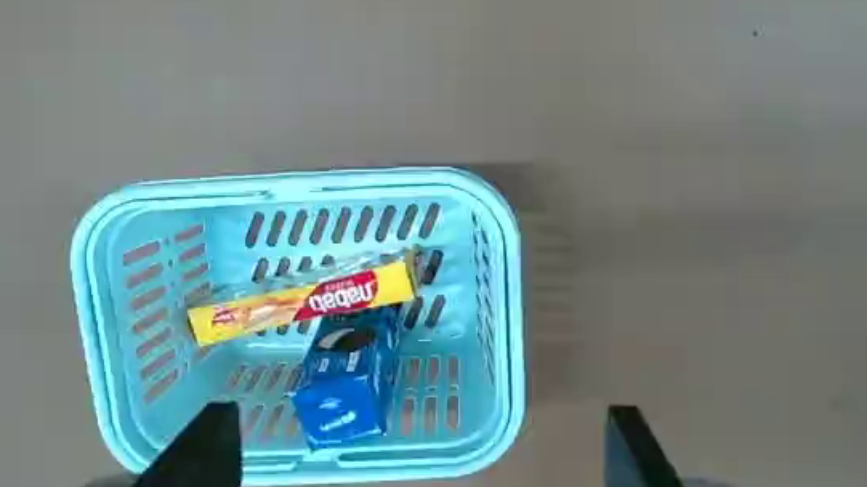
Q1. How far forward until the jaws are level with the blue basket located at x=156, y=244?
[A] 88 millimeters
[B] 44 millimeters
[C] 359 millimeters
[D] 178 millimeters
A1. C

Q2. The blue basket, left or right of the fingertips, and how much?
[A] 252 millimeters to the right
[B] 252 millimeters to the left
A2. B

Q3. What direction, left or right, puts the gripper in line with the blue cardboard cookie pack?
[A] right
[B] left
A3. B

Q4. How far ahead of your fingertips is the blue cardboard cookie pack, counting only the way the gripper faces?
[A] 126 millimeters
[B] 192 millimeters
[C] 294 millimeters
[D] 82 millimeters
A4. C

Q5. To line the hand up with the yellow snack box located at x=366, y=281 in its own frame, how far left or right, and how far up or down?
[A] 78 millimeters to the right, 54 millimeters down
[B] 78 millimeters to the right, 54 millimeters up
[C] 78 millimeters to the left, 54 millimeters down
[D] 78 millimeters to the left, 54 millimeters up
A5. C

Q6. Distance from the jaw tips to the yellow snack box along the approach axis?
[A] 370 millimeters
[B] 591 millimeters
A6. A

